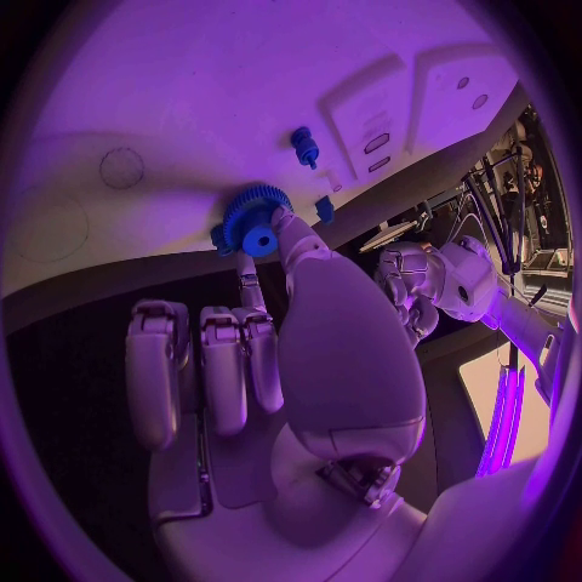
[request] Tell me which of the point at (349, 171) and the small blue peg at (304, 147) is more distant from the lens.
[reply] The point at (349, 171)
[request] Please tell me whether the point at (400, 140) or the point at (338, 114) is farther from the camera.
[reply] The point at (400, 140)
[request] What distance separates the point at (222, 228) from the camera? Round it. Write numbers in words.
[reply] Fourteen centimetres
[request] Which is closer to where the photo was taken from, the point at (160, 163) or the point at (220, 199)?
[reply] The point at (160, 163)
